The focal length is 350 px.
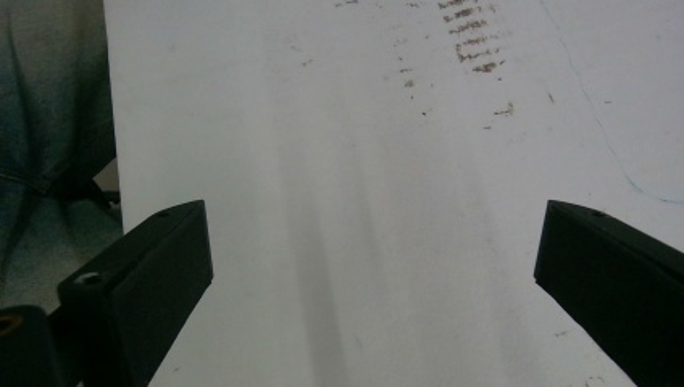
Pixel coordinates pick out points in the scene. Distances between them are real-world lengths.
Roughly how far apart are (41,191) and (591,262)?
46.1 centimetres

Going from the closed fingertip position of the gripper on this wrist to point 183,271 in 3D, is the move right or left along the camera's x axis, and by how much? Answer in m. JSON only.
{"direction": "left", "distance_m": 0.046}

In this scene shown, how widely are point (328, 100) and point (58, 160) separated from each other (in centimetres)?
32.8

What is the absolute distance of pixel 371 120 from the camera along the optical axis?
0.221 m

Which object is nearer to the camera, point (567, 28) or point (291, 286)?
point (291, 286)

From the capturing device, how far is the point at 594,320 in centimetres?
8.0

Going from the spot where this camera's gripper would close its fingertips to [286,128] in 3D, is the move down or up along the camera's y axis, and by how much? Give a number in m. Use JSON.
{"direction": "up", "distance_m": 0.046}

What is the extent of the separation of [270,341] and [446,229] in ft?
0.378

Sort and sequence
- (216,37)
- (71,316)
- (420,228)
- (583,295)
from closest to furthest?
1. (71,316)
2. (583,295)
3. (420,228)
4. (216,37)

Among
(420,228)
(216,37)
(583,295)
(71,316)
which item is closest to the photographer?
(71,316)

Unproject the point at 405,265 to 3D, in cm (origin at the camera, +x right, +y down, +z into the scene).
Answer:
(3.6, 4.1, 19.8)

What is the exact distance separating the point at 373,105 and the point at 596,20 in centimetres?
17.8

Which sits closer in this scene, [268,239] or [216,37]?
[268,239]

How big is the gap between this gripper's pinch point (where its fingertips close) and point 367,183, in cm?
9.8

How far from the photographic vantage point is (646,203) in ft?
0.703

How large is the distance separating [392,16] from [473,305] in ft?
0.637

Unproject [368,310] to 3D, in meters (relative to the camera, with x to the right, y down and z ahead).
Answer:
(0.015, 0.064, 0.191)

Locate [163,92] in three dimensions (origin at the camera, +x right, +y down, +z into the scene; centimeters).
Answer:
(-11.1, -6.3, 21.8)

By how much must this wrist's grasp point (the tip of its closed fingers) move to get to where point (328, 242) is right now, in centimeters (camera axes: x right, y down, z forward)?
(-1.6, 2.2, 8.7)

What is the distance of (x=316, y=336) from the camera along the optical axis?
0.186 m

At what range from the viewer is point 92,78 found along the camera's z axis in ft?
1.208

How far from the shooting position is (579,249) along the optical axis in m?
0.082

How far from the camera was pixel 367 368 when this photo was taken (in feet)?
0.599

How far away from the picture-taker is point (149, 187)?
202 mm

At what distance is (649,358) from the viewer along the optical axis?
67mm
